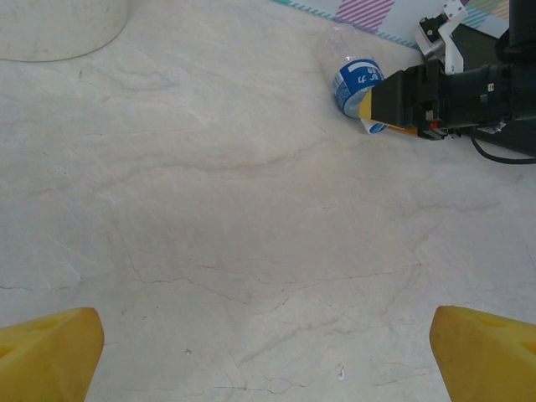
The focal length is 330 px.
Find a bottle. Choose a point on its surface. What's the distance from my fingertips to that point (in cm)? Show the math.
Where the fingertips would meet: at (266, 326), depth: about 9.3 cm
Bottle: at (350, 70), depth: about 43.2 cm
Ahead = object depth - fingertip depth = 43.2 - 9.3 = 33.9 cm
Right of the fingertips: about 11.4 cm
Down from the fingertips: about -20.8 cm
Straight-line distance = sqrt(ahead^2 + right^2 + down^2) = sqrt(33.9^2 + 11.4^2 + (-20.8)^2) = 41.4 cm
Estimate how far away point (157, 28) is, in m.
0.425
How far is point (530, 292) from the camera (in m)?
0.405
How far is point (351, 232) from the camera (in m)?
0.366
